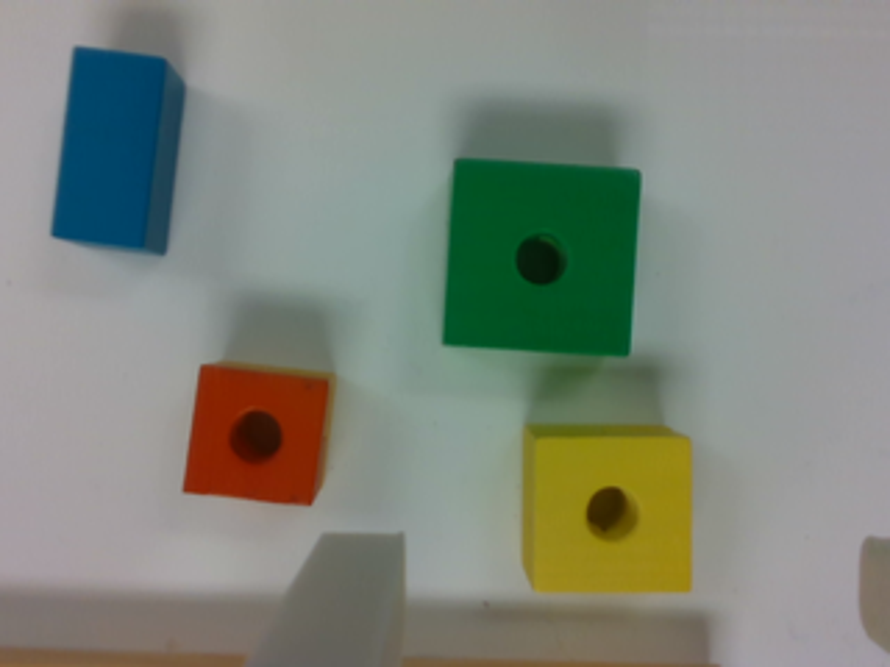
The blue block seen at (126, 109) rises 0.026m from the work surface.
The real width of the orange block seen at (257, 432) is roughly 0.039m.
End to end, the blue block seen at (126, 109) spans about 0.059m.
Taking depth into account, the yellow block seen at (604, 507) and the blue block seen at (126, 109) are 0.199m apart.
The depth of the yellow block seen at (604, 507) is 0.289m.
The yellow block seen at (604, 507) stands 0.030m high.
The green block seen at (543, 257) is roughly 0.057m across.
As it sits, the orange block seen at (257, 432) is 0.029m tall.
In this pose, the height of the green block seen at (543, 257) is 0.031m.
